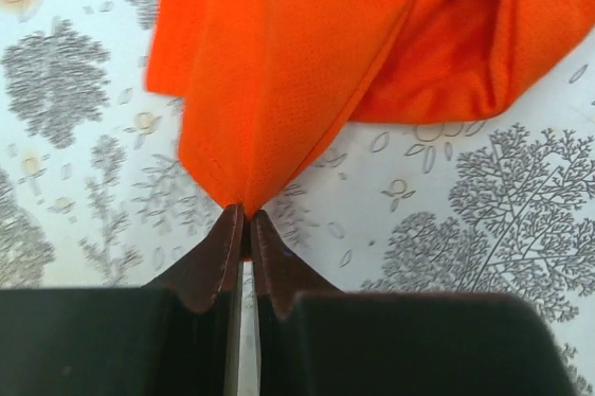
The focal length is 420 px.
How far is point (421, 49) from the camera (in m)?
0.142
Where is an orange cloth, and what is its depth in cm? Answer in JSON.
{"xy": [307, 20], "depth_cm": 12.8}
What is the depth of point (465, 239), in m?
0.151
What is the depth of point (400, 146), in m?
0.154
